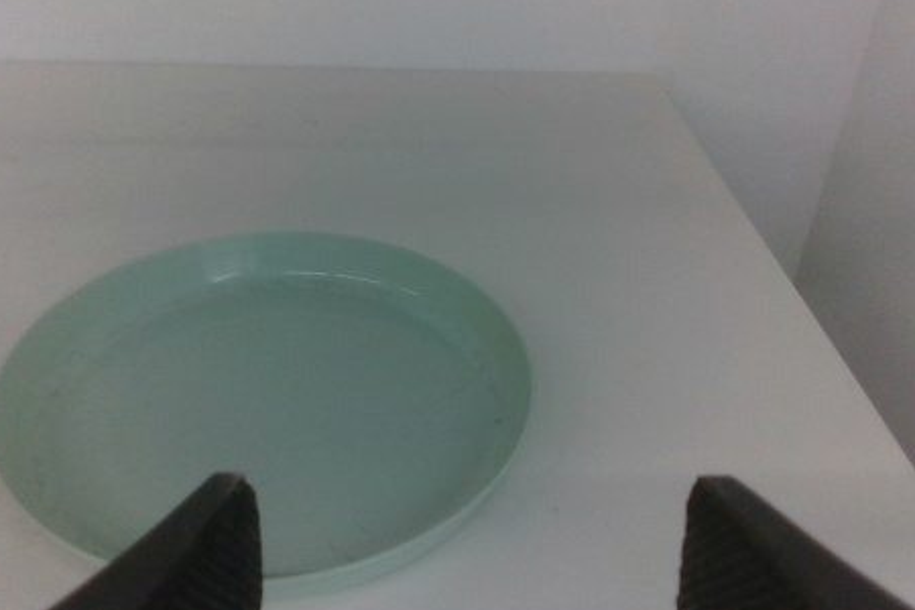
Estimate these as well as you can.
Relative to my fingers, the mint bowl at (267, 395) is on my left.
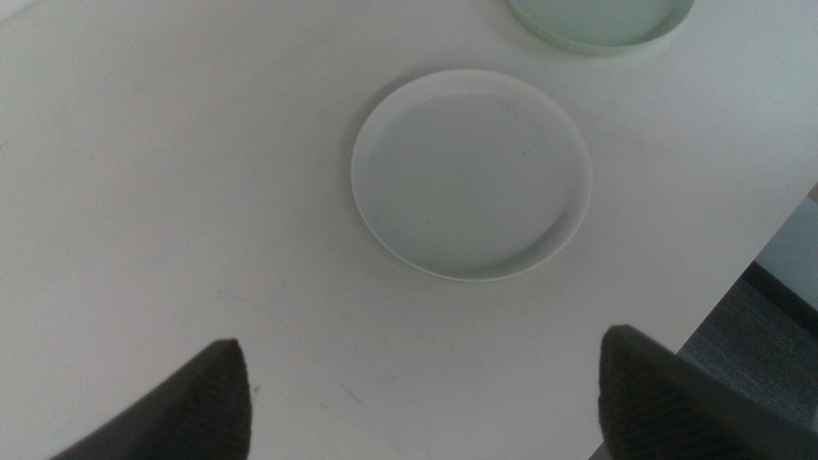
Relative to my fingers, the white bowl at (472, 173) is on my right.
